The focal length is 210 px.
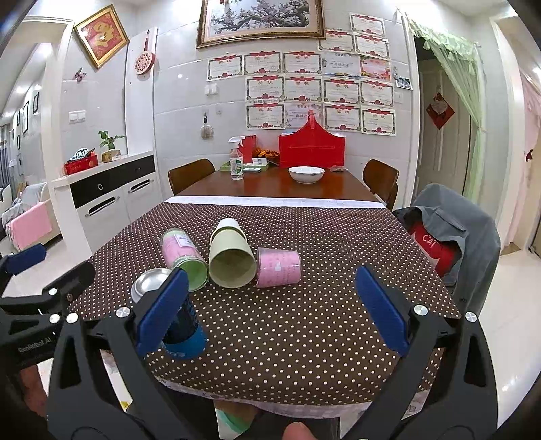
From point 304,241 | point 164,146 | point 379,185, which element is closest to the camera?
point 304,241

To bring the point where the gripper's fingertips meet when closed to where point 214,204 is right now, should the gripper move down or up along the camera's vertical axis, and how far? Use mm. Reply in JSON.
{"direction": "up", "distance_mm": 61}

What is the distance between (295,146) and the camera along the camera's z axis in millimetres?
1242

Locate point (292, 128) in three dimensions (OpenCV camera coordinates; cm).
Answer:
(15.3, -58.1, 137.7)

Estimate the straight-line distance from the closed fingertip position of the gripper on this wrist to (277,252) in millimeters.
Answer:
197

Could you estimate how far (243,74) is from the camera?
4.153 feet

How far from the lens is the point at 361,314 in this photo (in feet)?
0.832

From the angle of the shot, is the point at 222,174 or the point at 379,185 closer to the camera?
the point at 379,185

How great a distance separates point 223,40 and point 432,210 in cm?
169.1

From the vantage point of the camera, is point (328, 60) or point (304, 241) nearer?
point (304, 241)

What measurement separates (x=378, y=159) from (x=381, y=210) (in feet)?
3.138

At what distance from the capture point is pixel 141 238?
0.472m

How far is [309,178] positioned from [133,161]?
1.270 meters

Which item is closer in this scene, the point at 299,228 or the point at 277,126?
the point at 299,228

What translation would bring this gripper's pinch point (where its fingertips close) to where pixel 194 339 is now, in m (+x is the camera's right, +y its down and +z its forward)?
(-0.090, 0.113, 0.069)

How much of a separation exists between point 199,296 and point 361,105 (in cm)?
151.5

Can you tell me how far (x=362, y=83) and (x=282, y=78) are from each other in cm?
58.4

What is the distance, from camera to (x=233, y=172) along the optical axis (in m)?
1.025

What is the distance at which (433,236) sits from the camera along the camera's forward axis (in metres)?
0.559

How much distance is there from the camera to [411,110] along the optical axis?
3.955ft

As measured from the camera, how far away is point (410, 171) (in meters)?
1.366

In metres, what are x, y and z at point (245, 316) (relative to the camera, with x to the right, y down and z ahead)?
(-0.037, 0.148, 0.268)

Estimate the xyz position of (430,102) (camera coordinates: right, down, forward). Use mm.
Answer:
(1776, -1212, 1563)

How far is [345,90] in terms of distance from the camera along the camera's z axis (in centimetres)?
123.5

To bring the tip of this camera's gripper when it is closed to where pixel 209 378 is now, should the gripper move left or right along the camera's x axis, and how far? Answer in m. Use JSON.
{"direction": "left", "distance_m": 0.070}

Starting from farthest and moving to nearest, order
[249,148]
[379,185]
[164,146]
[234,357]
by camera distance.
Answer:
1. [164,146]
2. [249,148]
3. [379,185]
4. [234,357]

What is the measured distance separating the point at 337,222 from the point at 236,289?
345 millimetres
